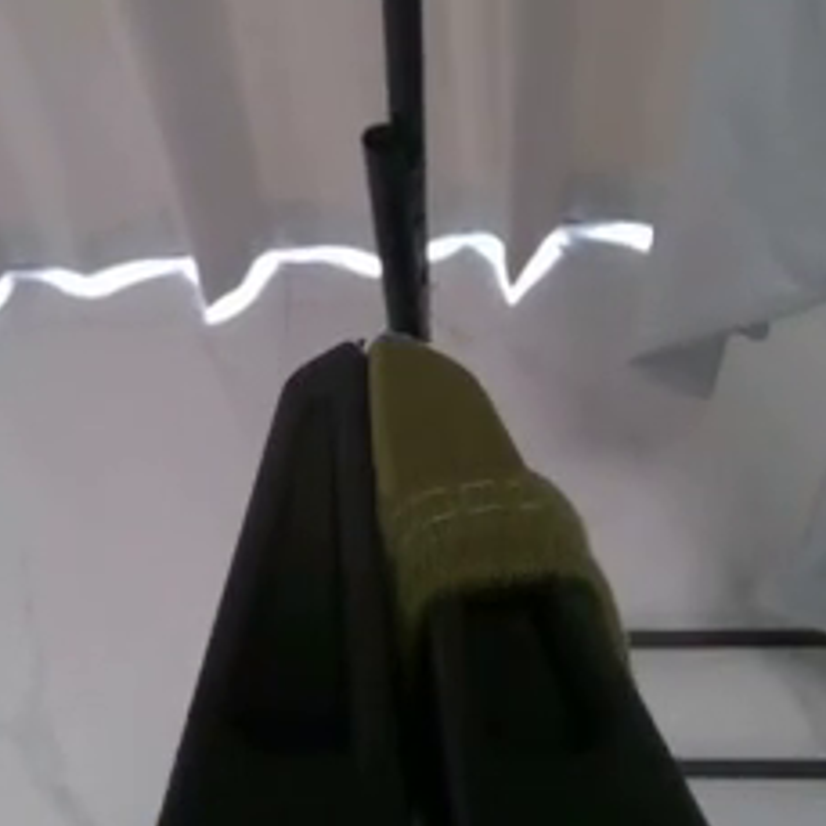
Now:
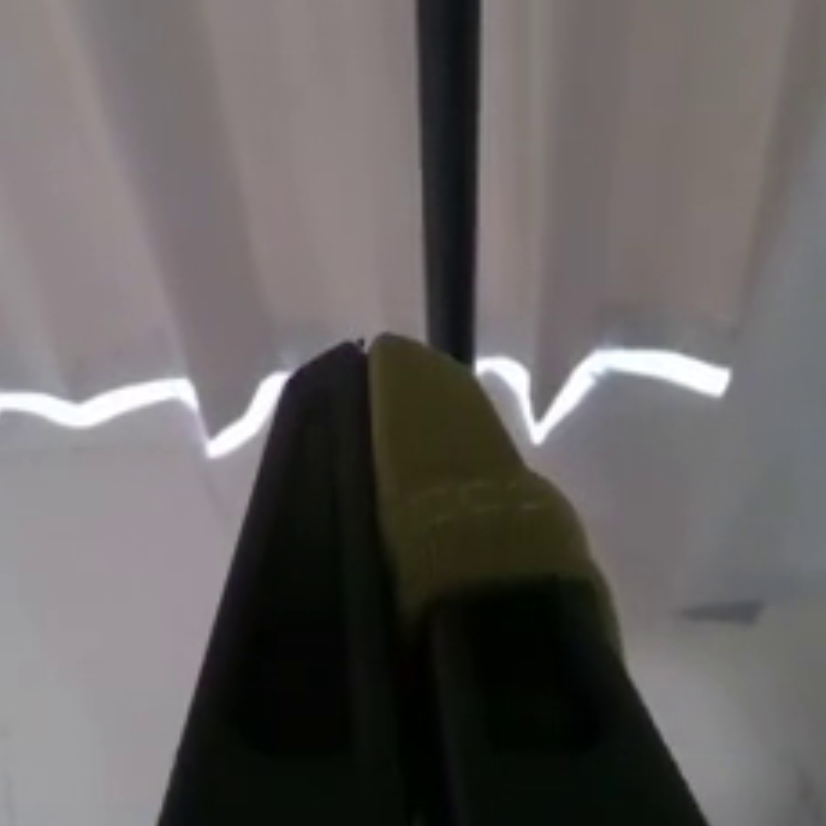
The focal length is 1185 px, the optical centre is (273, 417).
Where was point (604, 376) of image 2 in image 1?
[571, 247]
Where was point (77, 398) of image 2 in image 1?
[88, 271]
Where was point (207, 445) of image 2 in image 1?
[205, 312]
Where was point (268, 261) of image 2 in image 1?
[262, 139]
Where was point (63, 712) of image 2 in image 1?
[78, 539]
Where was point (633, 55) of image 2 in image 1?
out of view
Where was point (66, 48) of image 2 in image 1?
out of view
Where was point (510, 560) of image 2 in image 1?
on the gripper
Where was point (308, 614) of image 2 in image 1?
on the gripper
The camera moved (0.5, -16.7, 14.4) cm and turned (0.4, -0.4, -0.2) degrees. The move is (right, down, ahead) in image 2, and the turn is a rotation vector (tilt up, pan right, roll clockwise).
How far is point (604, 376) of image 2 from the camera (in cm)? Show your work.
Same point in image 1: (571, 247)
Lens distortion: small
With the camera's turn undone = (571, 247) rotated by (-0.4, 0.4, 0.2) degrees = (580, 256)
Shift in y = 256 - 376 = -120 px
Pixels from centre = 256 - 417 = -161 px
Depth = (focal length · move down - pixels from centre · move ahead) / shift = (1185 · (-16.7) - (-161) · 14.4) / (-120) = (-19789.5 - (-2318.4)) / (-120) = -17471.1 / (-120) = 145.6 cm
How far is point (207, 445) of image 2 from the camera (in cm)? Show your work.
Same point in image 1: (205, 312)
Lens distortion: small
With the camera's turn undone = (205, 312) rotated by (-0.4, 0.4, 0.2) degrees = (214, 320)
Shift in y = 320 - 445 = -125 px
Pixels from centre = 320 - 417 = -97 px
Depth = (focal length · move down - pixels from centre · move ahead) / shift = (1185 · (-16.7) - (-97) · 14.4) / (-125) = (-19789.5 - (-1396.8)) / (-125) = -18392.7 / (-125) = 147.1 cm
